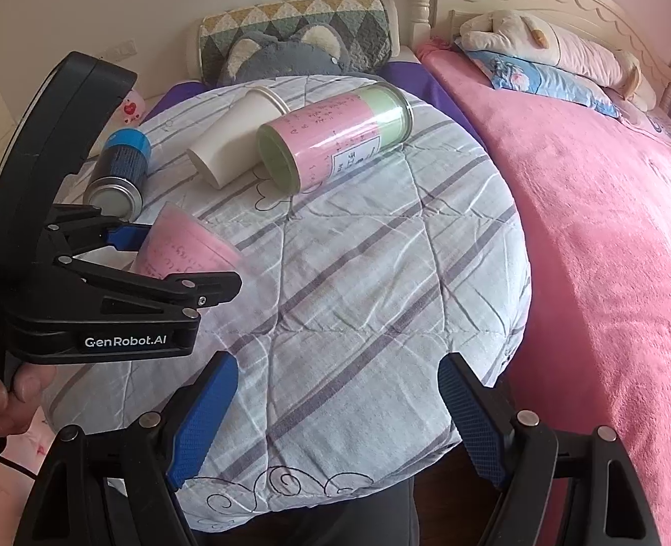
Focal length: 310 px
Depth estimate for the surface at 396,119, please. In centimeters, please.
25.5 centimeters.
How far is the surface at 94,121 from where the picture was taken in centimeters?
6.6 centimeters.
the camera and the surface at 556,239 less than 60 centimeters apart?
Yes.
In the actual world, the surface at 167,394 is how far from the surface at 367,111 in centimeters?
26.3 centimeters.
How far apart are the surface at 396,119 and the surface at 94,121 in real space, point to point in centimeters?
24.7 centimeters.
Looking at this photo, is the surface at 167,394 or the surface at 337,81 farther from where the picture was taken?
The surface at 337,81.
In three-dimensional space, how far apart are the surface at 556,239 and the surface at 403,23 in centimeters?
102.9 centimeters.
